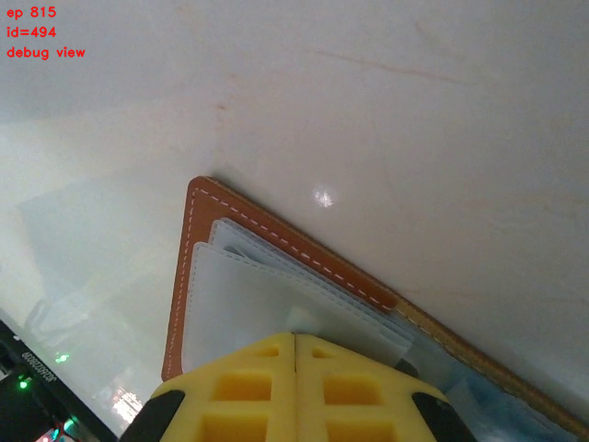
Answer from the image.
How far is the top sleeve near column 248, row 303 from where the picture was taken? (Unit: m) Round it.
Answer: 0.10 metres
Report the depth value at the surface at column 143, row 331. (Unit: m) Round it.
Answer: 0.16 metres
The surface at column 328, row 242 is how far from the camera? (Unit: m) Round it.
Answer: 0.08 metres
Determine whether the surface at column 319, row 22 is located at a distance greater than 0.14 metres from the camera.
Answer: no
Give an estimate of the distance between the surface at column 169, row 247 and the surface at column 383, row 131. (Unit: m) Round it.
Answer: 0.08 metres
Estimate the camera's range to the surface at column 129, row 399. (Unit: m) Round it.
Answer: 0.22 metres
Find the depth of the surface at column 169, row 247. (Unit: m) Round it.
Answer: 0.12 metres
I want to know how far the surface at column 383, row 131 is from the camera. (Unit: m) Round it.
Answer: 0.07 metres
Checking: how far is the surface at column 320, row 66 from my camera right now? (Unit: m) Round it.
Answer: 0.07 metres
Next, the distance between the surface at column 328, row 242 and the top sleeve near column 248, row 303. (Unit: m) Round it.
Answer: 0.03 metres
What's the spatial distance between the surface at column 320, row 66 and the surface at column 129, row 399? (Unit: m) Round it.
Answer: 0.23 metres
